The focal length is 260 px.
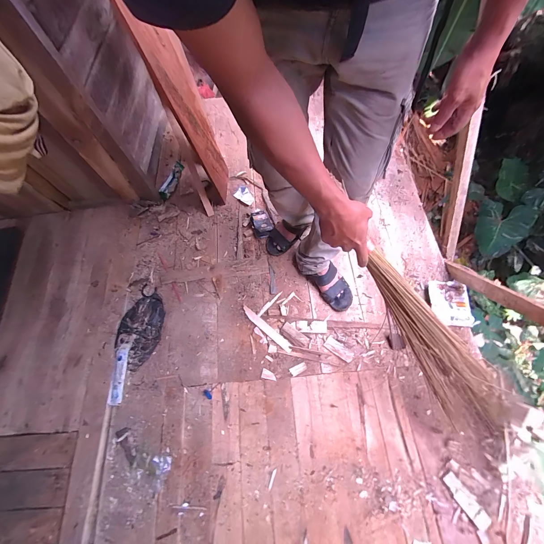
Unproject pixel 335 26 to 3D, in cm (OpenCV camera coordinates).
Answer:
(9.6, -37.1, 39.1)

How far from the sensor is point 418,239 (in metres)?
1.039

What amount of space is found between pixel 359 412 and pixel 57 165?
5.023 feet

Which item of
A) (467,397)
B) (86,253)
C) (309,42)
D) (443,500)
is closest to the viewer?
(309,42)

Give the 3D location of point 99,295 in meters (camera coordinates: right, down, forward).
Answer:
(-0.681, 0.091, 1.020)

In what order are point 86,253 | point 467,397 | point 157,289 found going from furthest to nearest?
point 86,253 > point 157,289 > point 467,397

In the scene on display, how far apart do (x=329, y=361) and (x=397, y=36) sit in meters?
0.825

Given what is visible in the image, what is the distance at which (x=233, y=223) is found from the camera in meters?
1.123

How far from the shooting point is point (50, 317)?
1023mm

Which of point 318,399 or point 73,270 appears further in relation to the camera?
point 73,270

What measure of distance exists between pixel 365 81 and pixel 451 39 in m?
0.664

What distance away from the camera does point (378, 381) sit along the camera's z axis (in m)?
0.852

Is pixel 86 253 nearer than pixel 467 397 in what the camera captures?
No

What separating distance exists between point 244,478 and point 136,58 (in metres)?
1.668

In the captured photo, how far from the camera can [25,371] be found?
0.920 metres

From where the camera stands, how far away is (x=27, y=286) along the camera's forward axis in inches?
41.89

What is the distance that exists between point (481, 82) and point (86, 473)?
132.5 cm

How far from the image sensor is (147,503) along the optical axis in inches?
29.64

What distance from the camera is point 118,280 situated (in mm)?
1041

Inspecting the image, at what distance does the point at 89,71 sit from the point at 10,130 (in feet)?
1.787

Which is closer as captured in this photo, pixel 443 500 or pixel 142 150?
pixel 443 500

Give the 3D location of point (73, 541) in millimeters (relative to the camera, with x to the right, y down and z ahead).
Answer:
(-567, 770, 739)

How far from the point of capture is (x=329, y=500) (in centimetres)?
74.4
